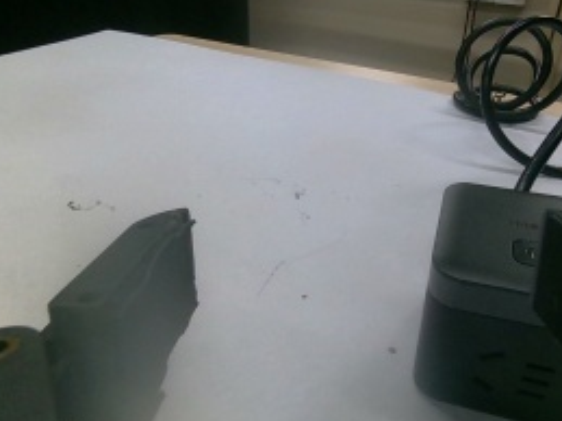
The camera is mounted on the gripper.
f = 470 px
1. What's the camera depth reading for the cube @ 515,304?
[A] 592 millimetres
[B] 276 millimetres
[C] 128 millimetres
[C] 128 millimetres
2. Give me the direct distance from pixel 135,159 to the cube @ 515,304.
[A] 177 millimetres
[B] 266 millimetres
[B] 266 millimetres
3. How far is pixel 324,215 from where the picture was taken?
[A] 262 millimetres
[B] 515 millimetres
[A] 262 millimetres
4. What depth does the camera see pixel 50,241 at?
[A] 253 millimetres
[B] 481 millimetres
[A] 253 millimetres
